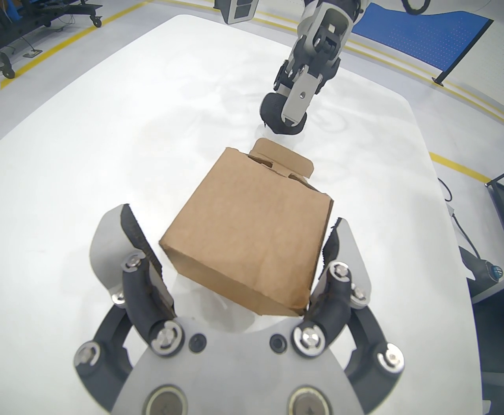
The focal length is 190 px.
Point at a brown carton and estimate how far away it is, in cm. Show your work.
Position in the image: (247, 235)
Edge pixels: (194, 191), (318, 255)
Size in pixels = √((318 − 194)² + (255 − 191)²) = 140 px
Real size ≈ 8.0 cm
Depth = focal length × real size / size in pixels = 190 × 8.0 / 140 = 10.9 cm
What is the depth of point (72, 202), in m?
0.173
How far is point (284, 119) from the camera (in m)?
0.205
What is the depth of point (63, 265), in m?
0.147
